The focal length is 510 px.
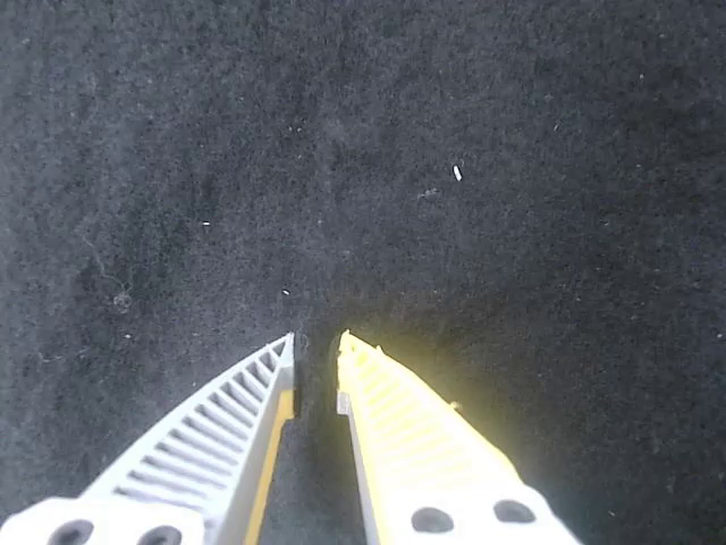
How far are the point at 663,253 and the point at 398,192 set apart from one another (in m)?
0.064

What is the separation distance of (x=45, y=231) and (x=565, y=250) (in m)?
0.134

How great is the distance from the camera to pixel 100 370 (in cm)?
13.7

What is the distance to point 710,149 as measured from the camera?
12.1cm

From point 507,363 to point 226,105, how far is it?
97 millimetres

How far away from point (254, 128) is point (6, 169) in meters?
0.067

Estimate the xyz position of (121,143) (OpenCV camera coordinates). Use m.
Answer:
(-0.064, -0.034, 0.137)

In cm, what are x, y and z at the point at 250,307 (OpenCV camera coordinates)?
(-2.9, 0.9, 13.3)

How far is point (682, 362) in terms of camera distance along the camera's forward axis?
120 mm

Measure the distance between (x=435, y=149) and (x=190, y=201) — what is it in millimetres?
65

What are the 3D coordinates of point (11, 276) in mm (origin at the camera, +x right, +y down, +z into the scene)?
(-93, 1, 136)

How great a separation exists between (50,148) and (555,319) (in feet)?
0.452

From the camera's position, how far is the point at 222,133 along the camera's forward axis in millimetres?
135

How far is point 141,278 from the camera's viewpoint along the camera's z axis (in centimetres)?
13.5

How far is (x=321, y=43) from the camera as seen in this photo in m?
0.132

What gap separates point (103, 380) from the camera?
13.6 centimetres

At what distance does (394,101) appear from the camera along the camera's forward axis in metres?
0.131

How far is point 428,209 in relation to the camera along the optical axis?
12.9cm
